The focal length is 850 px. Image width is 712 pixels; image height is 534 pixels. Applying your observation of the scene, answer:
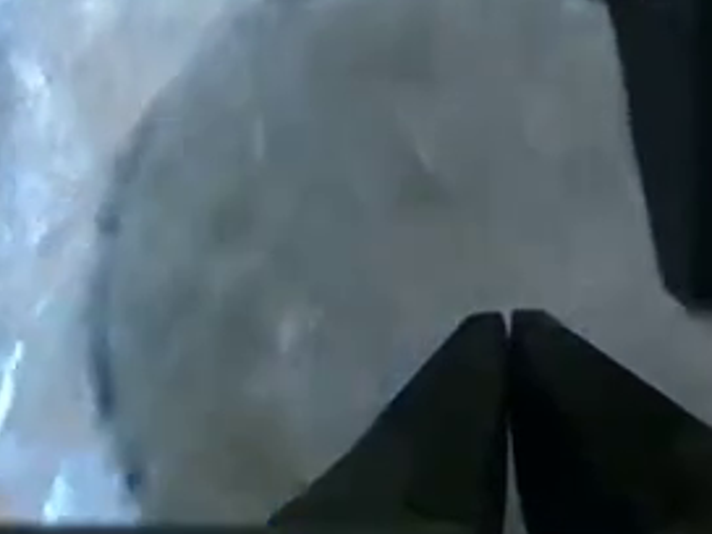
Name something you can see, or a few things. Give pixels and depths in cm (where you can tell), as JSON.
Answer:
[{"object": "bubble wrap", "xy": [462, 276]}, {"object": "mug", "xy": [304, 213], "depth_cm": 11.4}]

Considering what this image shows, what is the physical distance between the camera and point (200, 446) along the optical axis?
0.345ft

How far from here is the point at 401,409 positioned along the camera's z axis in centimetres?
7.8

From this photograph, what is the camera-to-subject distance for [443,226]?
0.376 ft

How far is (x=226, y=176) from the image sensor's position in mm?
114

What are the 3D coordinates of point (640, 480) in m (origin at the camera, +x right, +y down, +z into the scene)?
(0.022, 0.016, 0.064)

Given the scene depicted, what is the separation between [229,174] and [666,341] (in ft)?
0.205

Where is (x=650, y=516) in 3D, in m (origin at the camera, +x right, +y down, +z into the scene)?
(0.021, 0.018, 0.060)

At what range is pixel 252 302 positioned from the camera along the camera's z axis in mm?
110

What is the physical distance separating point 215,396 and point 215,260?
17 mm

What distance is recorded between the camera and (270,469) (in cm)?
10.4

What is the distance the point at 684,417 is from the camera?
7.5 cm

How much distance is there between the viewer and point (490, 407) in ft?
0.257
